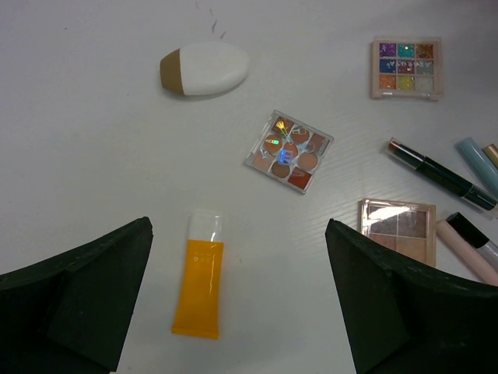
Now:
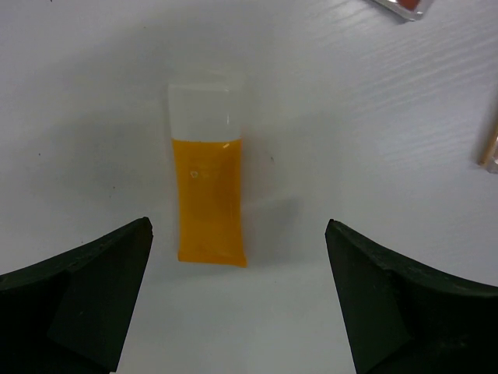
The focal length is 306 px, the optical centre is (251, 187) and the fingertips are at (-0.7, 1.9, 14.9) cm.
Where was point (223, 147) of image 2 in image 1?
[214, 245]
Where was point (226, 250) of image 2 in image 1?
[205, 321]
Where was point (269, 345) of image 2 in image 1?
out of view
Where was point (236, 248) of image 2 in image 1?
[213, 320]
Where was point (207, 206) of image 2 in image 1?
[199, 282]
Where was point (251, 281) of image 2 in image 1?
[220, 358]
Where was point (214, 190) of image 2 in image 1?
[205, 271]
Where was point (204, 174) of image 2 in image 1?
[201, 259]
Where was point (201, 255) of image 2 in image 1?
[188, 327]
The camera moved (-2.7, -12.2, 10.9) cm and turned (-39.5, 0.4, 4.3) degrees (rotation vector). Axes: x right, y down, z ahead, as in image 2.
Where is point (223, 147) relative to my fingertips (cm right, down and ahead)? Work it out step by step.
In image 1: (214, 245)
Lens distortion: small
Corrected for the turn = (214, 245) rotated by (39.5, -0.4, -4.3) degrees = (203, 23)
Shift in y = 23 - 147 = -124 px
Pixels from centre = 23 - 187 = -164 px
Depth = (focal length * move down - pixels from centre * move ahead) / shift = (306 * (-12.2) - (-164) * 10.9) / (-124) = (-3733.2 - (-1787.6)) / (-124) = -1945.6 / (-124) = 15.7 cm
Right of the camera = (x - centre x) * depth / focal length = (223 - 251) * 15.7 / 306 = -1.4 cm
Down from the camera = (y - centre y) * depth / focal length = (147 - 187) * 15.7 / 306 = -2.1 cm
Offset = (right, down, depth) - fingertips = (-1.4, -2.1, 15.7) - (-0.7, 1.9, 14.9) = (-0.7, -4.0, 0.8) cm
Between the fingers? no
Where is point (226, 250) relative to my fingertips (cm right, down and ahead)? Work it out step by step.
In image 1: (205, 321)
Lens distortion: small
Corrected for the turn = (205, 321) rotated by (39.5, -0.4, -4.3) degrees = (207, 103)
Shift in y = 103 - 250 = -147 px
Pixels from centre = 103 - 187 = -84 px
Depth = (focal length * move down - pixels from centre * move ahead) / shift = (306 * (-12.2) - (-84) * 10.9) / (-147) = (-3733.2 - (-915.6)) / (-147) = -2817.6 / (-147) = 19.2 cm
Right of the camera = (x - centre x) * depth / focal length = (226 - 251) * 19.2 / 306 = -1.6 cm
Down from the camera = (y - centre y) * depth / focal length = (250 - 187) * 19.2 / 306 = 4.0 cm
Offset = (right, down, depth) - fingertips = (-1.6, 4.0, 19.2) - (-0.7, 1.9, 14.9) = (-0.9, 2.1, 4.3) cm
Between the fingers? no
